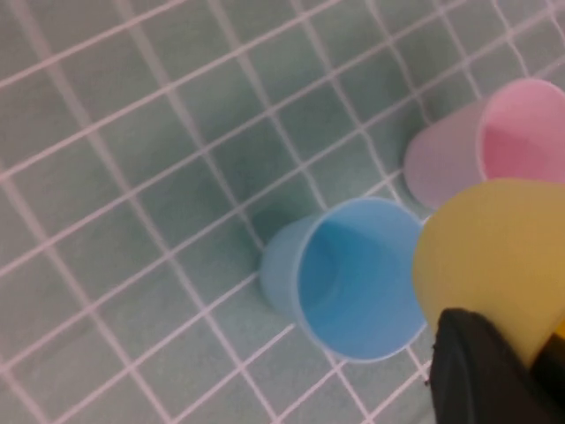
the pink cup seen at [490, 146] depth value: 13.7 inches
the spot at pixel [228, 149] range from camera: 12.2 inches
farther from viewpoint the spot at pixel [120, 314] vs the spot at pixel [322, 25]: the spot at pixel [322, 25]
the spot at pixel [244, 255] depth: 12.2 inches
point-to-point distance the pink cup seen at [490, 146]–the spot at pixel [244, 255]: 6.9 inches
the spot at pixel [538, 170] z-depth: 13.1 inches
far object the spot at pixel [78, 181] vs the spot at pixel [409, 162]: the spot at pixel [409, 162]
